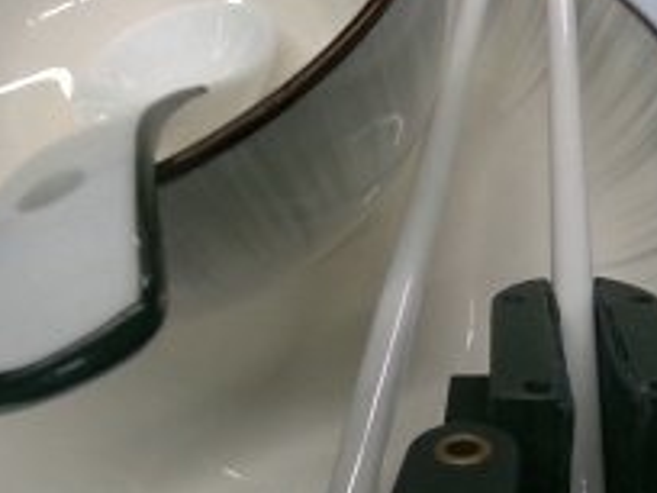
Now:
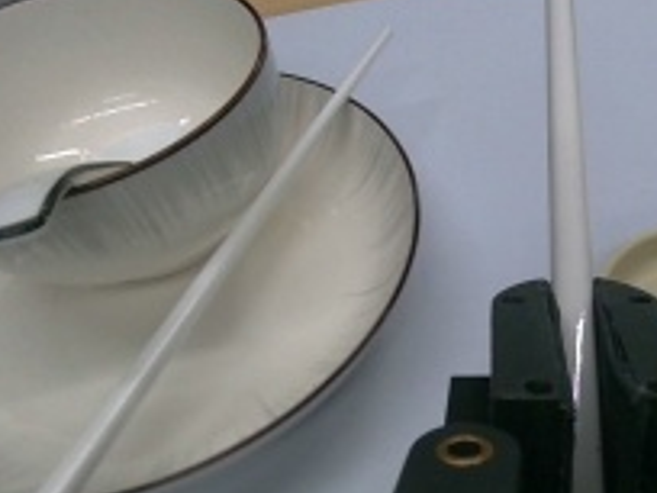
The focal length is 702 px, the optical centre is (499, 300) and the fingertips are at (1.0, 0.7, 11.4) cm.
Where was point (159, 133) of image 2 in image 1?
[194, 21]
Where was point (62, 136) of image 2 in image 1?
[29, 46]
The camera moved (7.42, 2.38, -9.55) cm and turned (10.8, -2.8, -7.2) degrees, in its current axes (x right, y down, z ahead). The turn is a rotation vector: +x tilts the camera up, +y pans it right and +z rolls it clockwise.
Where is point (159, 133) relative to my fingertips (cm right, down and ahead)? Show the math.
In image 1: (194, 21)
Lens distortion: small
With the camera's turn undone = (194, 21) rotated by (-10.8, 2.8, 7.2) degrees = (276, 138)
Shift in x = 276 - 159 = 117 px
Pixels from centre = 276 - 499 = -223 px
Depth = (focal length * move right - pixels from centre * move ahead) / shift = (702 * 7.42 - (-223) * (-9.55)) / 117 = (5208.84 - 2129.65) / 117 = 3079.19 / 117 = 26.3 cm
Right of the camera ≈ -12.9 cm
Down from the camera ≈ -6.3 cm
From the fingertips = (right, down, depth) - fingertips = (-12.9, -6.3, 26.3) - (1.0, 0.7, 11.4) = (-13.9, -7.0, 14.9) cm
Between the fingers? no
